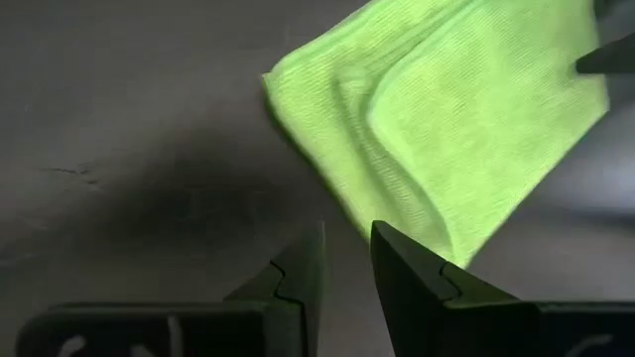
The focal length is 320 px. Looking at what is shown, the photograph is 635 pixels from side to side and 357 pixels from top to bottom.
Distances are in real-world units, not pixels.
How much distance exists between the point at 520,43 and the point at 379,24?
0.103 m

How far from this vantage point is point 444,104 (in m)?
0.192

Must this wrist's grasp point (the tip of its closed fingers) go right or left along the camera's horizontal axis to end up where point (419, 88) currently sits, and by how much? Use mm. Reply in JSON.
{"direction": "right", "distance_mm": 46}

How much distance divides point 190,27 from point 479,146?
18.1 centimetres

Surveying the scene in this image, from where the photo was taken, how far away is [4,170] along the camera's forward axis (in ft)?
0.417

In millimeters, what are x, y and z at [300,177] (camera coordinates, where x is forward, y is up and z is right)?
(176, 3, -11)

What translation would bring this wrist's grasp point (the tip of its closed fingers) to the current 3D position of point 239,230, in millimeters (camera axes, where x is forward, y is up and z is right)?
(55, -6, -51)

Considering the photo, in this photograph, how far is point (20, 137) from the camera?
0.420ft

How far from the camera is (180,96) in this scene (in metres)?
0.150

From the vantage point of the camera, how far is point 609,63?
0.659 ft

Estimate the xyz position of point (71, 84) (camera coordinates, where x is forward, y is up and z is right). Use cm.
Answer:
(13.3, 4.1, -10.4)

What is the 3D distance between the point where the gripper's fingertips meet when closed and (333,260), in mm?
83

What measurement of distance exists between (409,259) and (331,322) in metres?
0.133

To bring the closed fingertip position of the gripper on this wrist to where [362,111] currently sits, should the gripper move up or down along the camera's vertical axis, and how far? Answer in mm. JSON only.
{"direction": "up", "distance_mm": 56}

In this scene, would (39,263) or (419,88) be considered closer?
(39,263)

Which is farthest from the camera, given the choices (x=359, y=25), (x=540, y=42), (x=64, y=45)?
(x=540, y=42)

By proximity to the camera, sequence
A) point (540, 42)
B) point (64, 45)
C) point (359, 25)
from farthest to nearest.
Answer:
point (540, 42), point (359, 25), point (64, 45)

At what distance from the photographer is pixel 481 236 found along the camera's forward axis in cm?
21.8

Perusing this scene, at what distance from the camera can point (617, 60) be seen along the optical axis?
0.197 metres

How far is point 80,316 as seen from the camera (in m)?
0.035

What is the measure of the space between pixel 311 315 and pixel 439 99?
160mm

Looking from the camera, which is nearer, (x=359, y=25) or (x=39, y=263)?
(x=39, y=263)

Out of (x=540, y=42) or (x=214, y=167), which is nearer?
(x=214, y=167)

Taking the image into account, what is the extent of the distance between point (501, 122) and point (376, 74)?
9.9cm

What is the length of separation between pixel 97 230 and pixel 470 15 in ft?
0.751

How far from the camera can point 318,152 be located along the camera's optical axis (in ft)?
0.563

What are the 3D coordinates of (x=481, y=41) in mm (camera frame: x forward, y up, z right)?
(195, 86, 99)
